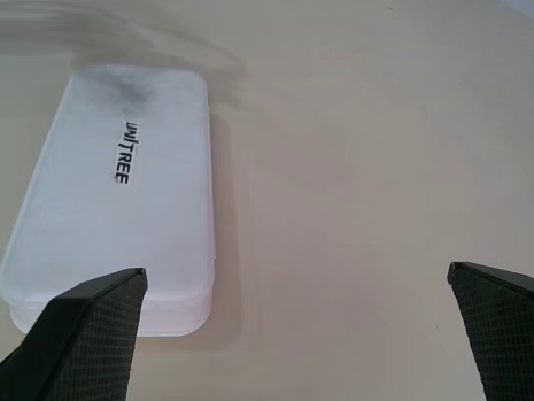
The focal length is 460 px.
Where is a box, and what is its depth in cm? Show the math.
Pixel: (117, 199)
Opposite edges: (25, 196), (211, 202)
Span in the image = √((211 - 25)² + (202 - 196)²) = 186 px
Actual span ≈ 7.8 cm
Depth = focal length × actual span / span in the image = 460 × 7.8 / 186 = 19.3 cm
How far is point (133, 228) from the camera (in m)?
0.188
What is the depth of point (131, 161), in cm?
21.4
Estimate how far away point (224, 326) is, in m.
0.192
